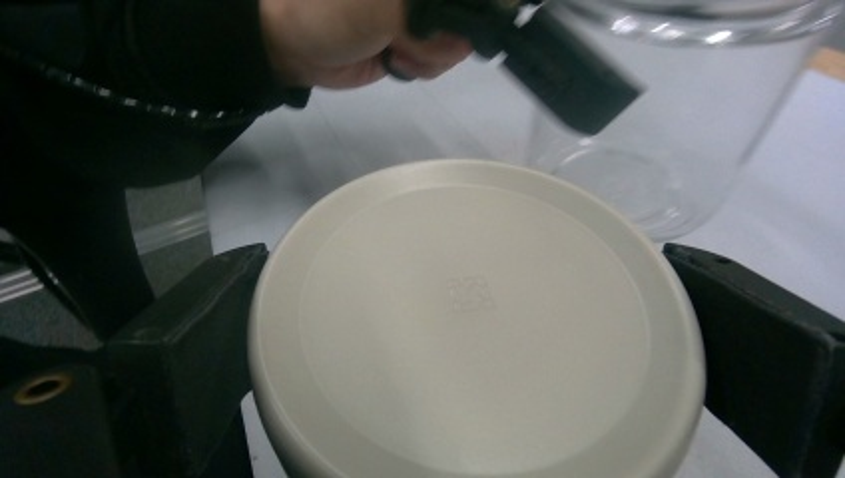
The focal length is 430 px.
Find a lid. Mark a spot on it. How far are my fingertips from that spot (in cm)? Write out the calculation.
Where the fingertips would meet: at (456, 263), depth ≈ 11.2 cm
Lid: at (475, 323), depth ≈ 7.4 cm
Forward = object depth - fingertip depth = 7.4 - 11.2 = -3.8 cm
Right of the fingertips ≈ 0.0 cm
Down from the fingertips ≈ 0.8 cm
Total distance = √(forward² + right² + down²) = √((-3.8)² + 0.0² + 0.8²) = 3.9 cm
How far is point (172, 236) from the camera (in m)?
1.182
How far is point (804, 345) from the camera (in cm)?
6.2
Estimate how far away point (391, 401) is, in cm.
6.6
